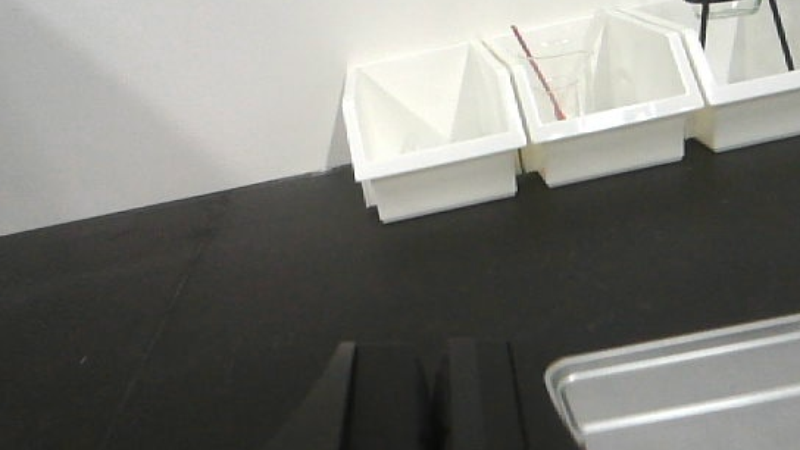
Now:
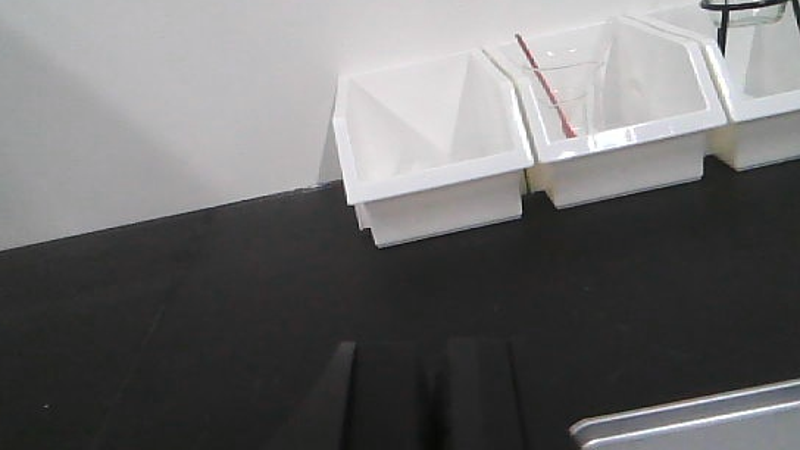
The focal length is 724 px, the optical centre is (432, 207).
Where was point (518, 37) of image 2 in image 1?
[514, 28]
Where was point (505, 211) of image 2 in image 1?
[500, 188]
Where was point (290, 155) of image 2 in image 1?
[301, 140]
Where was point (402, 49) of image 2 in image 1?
[405, 40]
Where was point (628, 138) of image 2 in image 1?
[614, 121]
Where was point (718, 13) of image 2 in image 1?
[699, 6]
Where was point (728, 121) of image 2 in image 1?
[705, 104]
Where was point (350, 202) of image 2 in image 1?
[358, 179]
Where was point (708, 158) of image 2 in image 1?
[689, 140]
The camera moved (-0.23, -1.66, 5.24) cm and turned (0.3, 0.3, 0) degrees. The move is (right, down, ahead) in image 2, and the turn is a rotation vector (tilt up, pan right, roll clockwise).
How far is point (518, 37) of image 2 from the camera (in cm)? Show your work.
Match in image 1: (514, 28)
Lens distortion: small
With the camera's turn undone = (514, 28) rotated by (-0.3, -0.3, 0) degrees = (510, 32)
Shift in x = 510 - 518 = -8 px, too small to triangulate
Depth: about 75.3 cm
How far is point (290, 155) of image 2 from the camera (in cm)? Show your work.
Match in image 1: (301, 140)
Lens distortion: small
With the camera's turn undone = (301, 140) rotated by (-0.3, -0.3, 0) degrees = (297, 144)
Shift in y = 144 - 155 = -11 px
Pixels from centre = 144 - 207 = -63 px
Depth = (focal length * move down - pixels from centre * move ahead) / shift = (724 * (-1.66) - (-63) * 5.24) / (-11) = (-1201.84 - (-330.12)) / (-11) = -871.72 / (-11) = 79.2 cm
